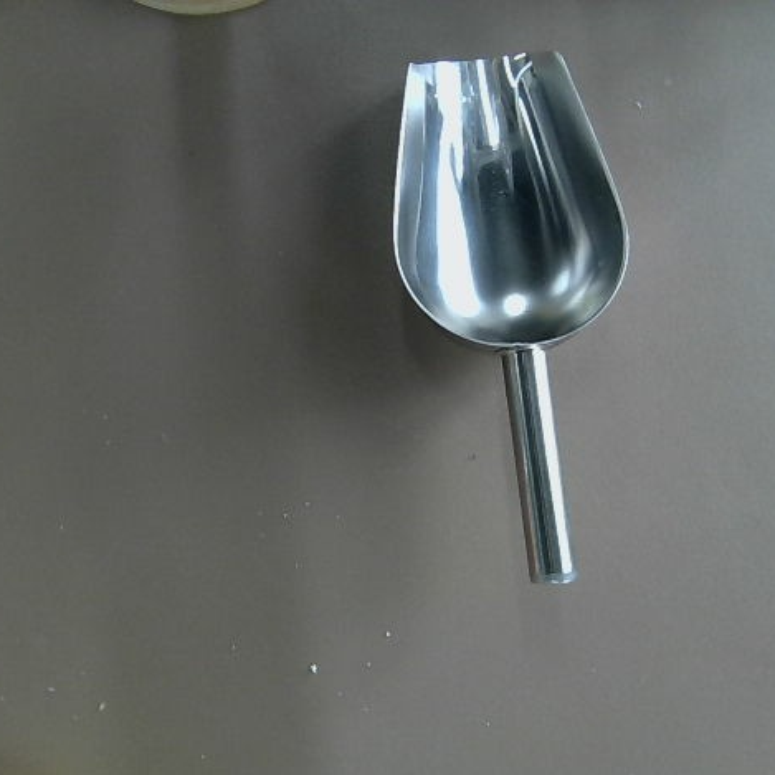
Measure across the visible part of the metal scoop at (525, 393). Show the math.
Actual size ≈ 23.3 cm
Edges: (493, 58), (544, 581)
Size in the image = √((544 − 493)² + (581 − 58)²) = 525 px
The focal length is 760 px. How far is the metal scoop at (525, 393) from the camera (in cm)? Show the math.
Distance from the camera = focal length × actual size / size in the image = 760 × 23.3 / 525 = 33.7 cm
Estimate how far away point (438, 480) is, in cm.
35.2
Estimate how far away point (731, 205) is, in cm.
35.8
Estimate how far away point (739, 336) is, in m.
0.356
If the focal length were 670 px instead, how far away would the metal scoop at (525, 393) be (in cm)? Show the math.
Distance from the camera = focal length × actual size / size in the image = 670 × 23.3 / 525 = 29.7 cm
